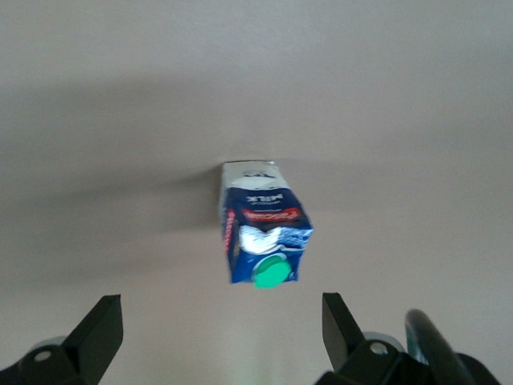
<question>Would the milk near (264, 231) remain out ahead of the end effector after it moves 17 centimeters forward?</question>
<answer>no</answer>
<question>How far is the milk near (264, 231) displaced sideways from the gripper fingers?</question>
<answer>Best guess: 2.9 centimeters right.</answer>
